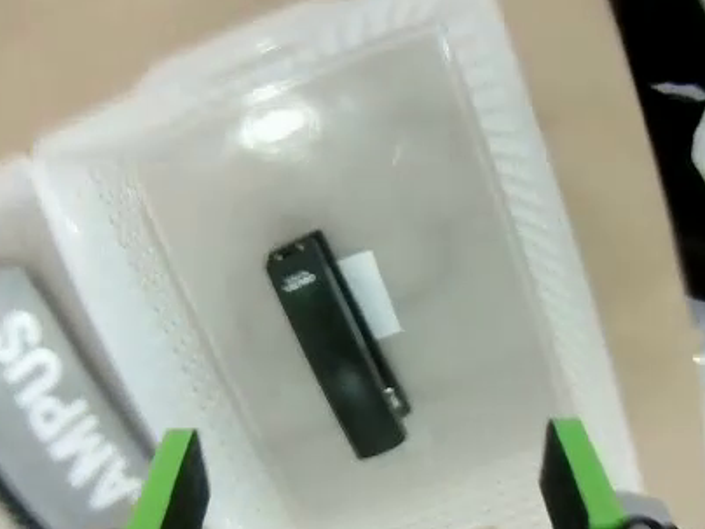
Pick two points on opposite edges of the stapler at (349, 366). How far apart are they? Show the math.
True size: about 12.1 cm
Endpoints: (287, 244), (391, 447)
Size in the image = sqrt((391 - 287)^2 + (447 - 244)^2) = 228 px
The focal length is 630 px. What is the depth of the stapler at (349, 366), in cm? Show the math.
Distance = focal length * true size / size in the image = 630 * 12.1 / 228 = 33.4 cm
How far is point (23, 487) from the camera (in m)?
0.28
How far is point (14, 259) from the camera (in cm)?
33.8
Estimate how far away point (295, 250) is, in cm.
31.2
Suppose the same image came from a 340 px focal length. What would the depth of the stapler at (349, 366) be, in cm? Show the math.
Distance = focal length * true size / size in the image = 340 * 12.1 / 228 = 18.0 cm
